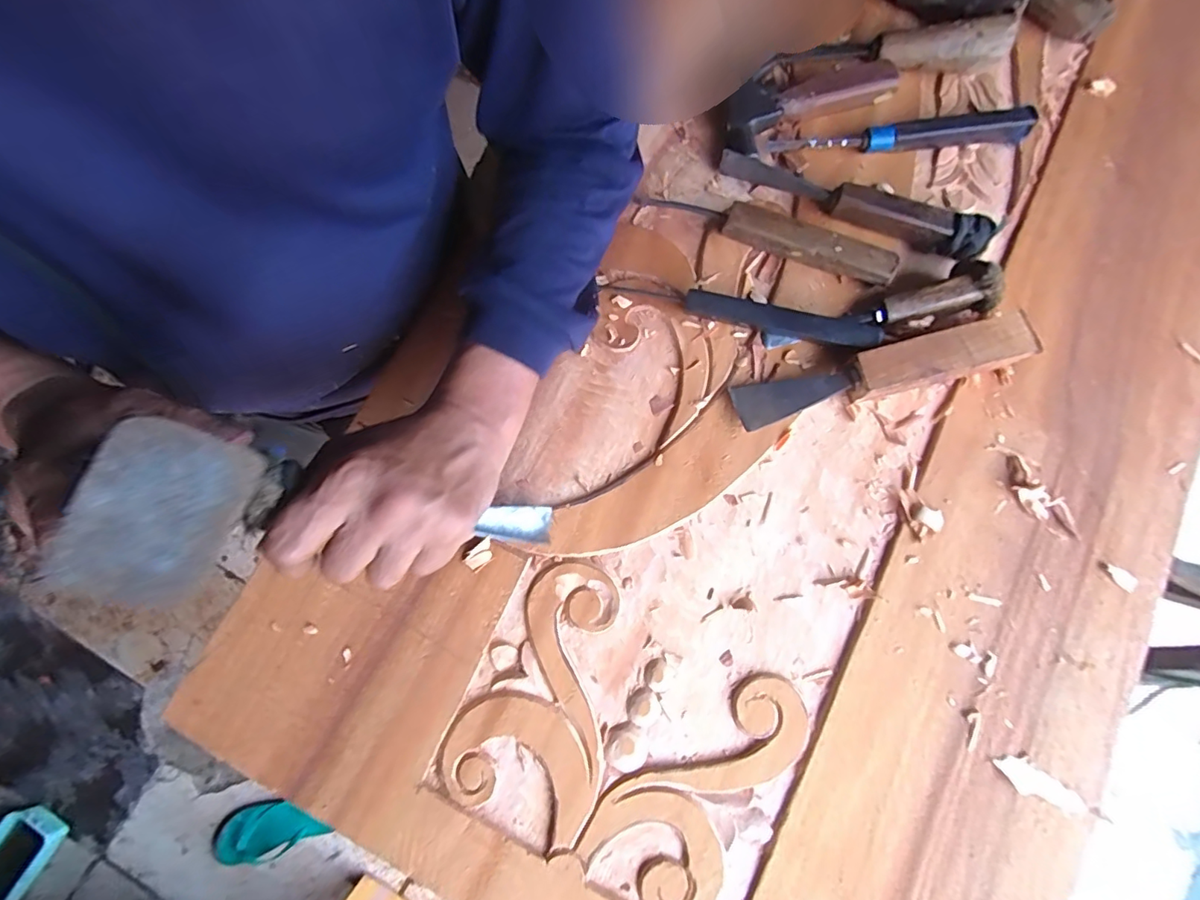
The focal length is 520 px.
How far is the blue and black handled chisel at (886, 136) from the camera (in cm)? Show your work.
Endpoints: (767, 150), (1039, 117)
Physical size ≈ 23.9 cm
Apparent size = √((1039 − 767)² + (150 − 117)²) = 274 px
Distance = focal length × physical size ÷ apparent size = 520 × 23.9 ÷ 274 = 45.4 cm
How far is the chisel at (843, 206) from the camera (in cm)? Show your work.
Endpoints: (718, 169), (991, 240)
Physical size ≈ 23.3 cm
Apparent size = √((991 − 718)² + (240 − 169)²) = 282 px
Distance = focal length × physical size ÷ apparent size = 520 × 23.3 ÷ 282 = 43.0 cm
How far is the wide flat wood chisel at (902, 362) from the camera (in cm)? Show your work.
Endpoints: (734, 410), (1035, 332)
Physical size ≈ 23.5 cm
Apparent size = √((1035 − 734)² + (410 − 332)²) = 311 px
Distance = focal length × physical size ÷ apparent size = 520 × 23.5 ÷ 311 = 39.3 cm
